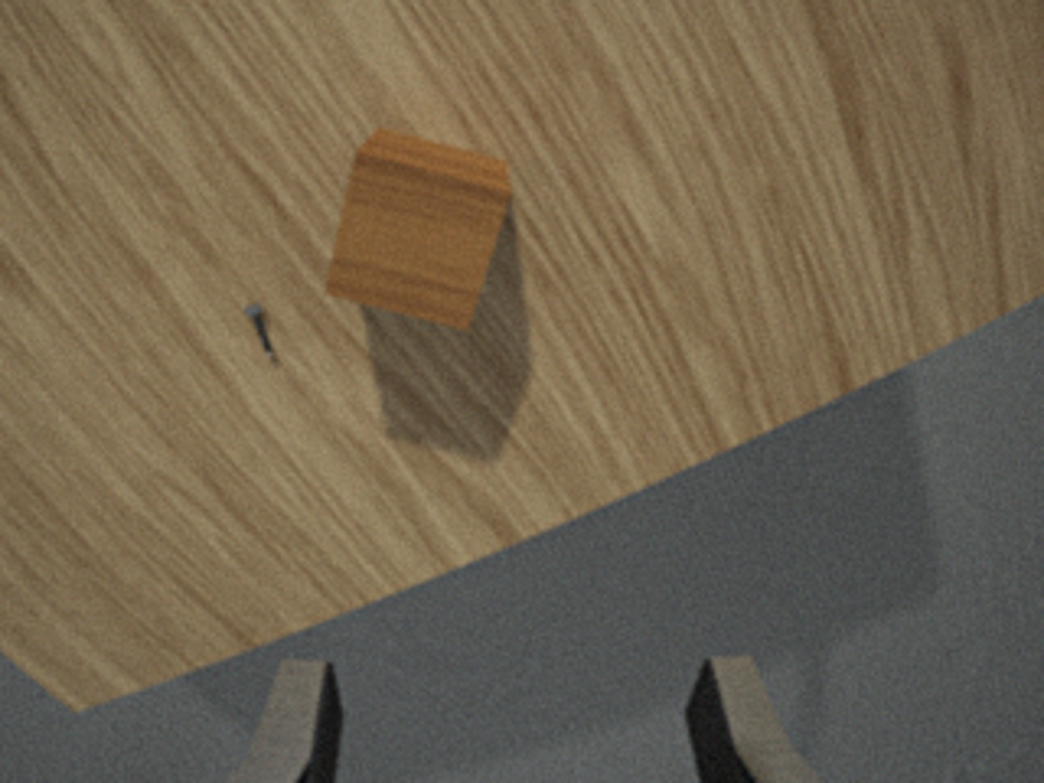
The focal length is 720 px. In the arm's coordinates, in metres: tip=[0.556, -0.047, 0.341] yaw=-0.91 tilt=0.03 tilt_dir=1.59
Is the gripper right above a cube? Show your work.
Cube: at (419, 226)
Where the gripper would land: (499, 238)
Offset right in the picture ~ -0.033 m
Offset up in the picture ~ 0.024 m
Picture right, in the arm's axes = (cos(yaw), sin(yaw)) = (cos(-0.91), sin(-0.91)) = (0.614, -0.790)
Picture up, in the arm's axes = (-sin(yaw), cos(yaw)) = (0.790, 0.614)
Move = offset right * picture right + offset up * picture up = -0.033 * (0.614, -0.790) + 0.024 * (0.790, 0.614) = (-0.001, 0.041) m
Target = tip + move = (0.556, -0.047) + (-0.001, 0.041) = (0.555, -0.006) m
Distance to move = sqrt((-0.001)**2 + 0.041**2) = 0.041 m
Lined up (within 0.02 m)? 0.041 >= 0.02, so no
